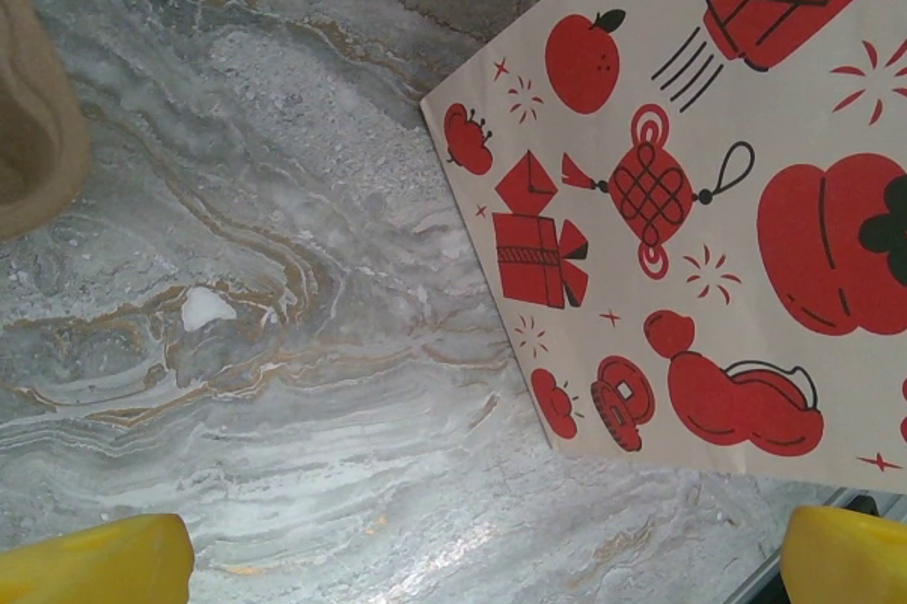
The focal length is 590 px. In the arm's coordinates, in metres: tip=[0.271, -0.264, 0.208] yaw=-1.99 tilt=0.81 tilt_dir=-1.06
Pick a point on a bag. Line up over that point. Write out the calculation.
Bag: at (739, 216)
Spot straight below the gripper: (248, 468)
Offset right in the image ≈ 0.127 m
Offset up in the image ≈ 0.091 m
Image right, in the arm's axes = (cos(yaw), sin(yaw)) = (cos(-1.99), sin(-1.99)) = (-0.407, -0.913)
Image up, in the arm's axes = (-sin(yaw), cos(yaw)) = (0.913, -0.407)
Move = offset right * image right + offset up * image up = 0.127 * (-0.407, -0.913) + 0.091 * (0.913, -0.407) = (0.031, -0.153) m
Target = tip + move = (0.271, -0.264) + (0.031, -0.153) = (0.302, -0.417) m
Distance to move = sqrt(0.031^2 + (-0.153)^2) = 0.156 m
Lined up before moving (within 0.02 m)? 0.156 >= 0.02, so no
